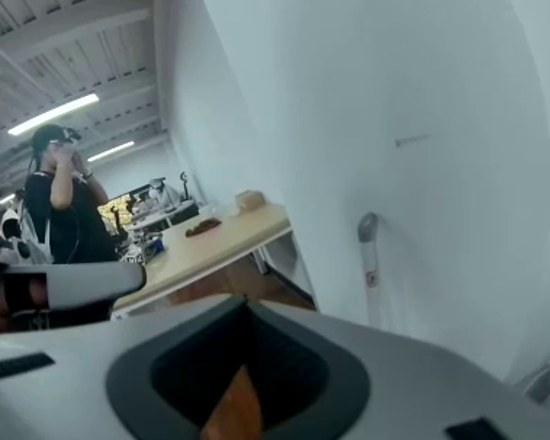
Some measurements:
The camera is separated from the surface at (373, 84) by 230 millimeters.
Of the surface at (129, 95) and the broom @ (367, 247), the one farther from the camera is the surface at (129, 95).
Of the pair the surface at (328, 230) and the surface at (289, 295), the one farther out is the surface at (289, 295).
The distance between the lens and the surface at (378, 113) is 248 millimeters.
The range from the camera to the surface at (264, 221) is 1078 millimeters.
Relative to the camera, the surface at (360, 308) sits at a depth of 506 millimeters.
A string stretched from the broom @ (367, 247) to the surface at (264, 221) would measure 760 millimeters.
